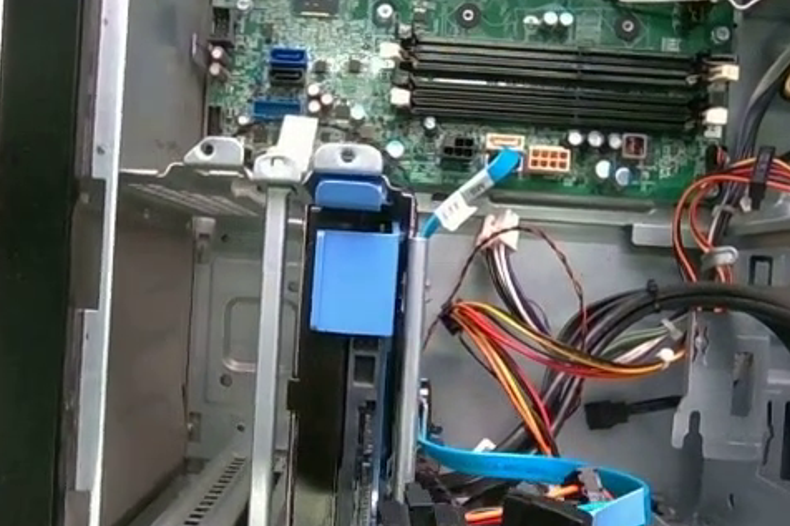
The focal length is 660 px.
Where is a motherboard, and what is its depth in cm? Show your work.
Position in the image: (438, 15)
Edges: (213, 21), (733, 41)
Size in the image = √((733 − 213)² + (41 − 21)²) = 520 px
Physical size ≈ 24.5 cm
Distance from the camera = focal length × physical size ÷ size in the image = 660 × 24.5 ÷ 520 = 31.1 cm
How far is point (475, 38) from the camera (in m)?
0.31
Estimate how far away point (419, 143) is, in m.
0.31
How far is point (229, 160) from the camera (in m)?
0.17
